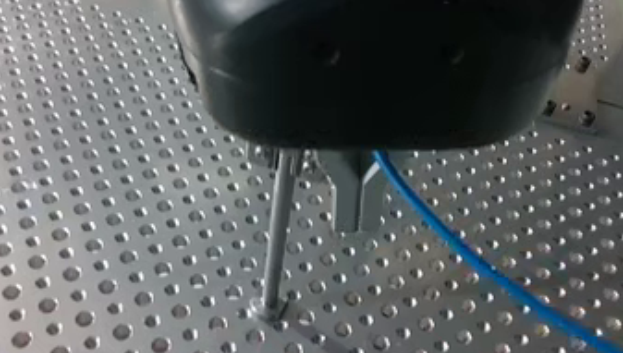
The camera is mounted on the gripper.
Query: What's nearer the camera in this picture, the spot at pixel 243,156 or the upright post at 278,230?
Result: The upright post at 278,230 is nearer the lens.
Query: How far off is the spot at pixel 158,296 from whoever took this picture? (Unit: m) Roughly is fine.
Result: 0.29 m from the camera.
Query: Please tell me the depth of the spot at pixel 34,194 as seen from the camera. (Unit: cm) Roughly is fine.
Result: Its depth is about 32 cm.
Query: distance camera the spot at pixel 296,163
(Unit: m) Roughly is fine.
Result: Looks like 0.21 m.
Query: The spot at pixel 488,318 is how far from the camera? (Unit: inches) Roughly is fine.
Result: I'd estimate 12 in.
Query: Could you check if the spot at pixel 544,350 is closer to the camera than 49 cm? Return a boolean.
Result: true
